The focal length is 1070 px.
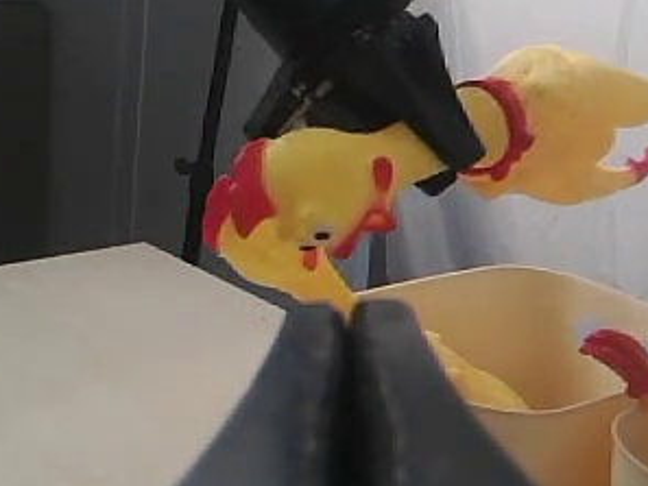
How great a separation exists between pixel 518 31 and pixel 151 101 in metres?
0.911

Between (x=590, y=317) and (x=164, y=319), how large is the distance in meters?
0.412

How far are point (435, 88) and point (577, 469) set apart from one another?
9.64 inches

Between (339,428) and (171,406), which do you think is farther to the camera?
(171,406)

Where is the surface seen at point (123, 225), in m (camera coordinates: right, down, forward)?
(-0.356, -0.032, 1.933)

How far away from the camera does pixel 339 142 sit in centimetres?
42.2

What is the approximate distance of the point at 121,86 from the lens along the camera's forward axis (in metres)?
1.878

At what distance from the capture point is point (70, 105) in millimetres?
2022

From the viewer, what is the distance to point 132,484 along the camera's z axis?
741 millimetres

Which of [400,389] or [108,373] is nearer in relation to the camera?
[400,389]

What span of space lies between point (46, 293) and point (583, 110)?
689mm

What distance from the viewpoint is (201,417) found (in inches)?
33.10

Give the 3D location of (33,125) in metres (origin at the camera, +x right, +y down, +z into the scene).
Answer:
(-0.549, -0.223, 2.040)

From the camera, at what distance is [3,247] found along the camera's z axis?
2053mm

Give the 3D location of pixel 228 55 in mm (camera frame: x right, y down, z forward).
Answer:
(-119, -230, 1305)

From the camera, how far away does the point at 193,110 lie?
5.637 feet

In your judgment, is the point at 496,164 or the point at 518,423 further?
the point at 518,423

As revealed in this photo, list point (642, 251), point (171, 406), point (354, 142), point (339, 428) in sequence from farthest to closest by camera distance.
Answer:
1. point (642, 251)
2. point (171, 406)
3. point (354, 142)
4. point (339, 428)

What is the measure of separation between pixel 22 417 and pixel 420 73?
1.638ft

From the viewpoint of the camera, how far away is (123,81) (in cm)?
186.9

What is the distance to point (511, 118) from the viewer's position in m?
0.472

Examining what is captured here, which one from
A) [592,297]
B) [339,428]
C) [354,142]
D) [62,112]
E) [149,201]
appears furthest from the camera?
[62,112]

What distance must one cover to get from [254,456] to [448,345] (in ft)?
2.198
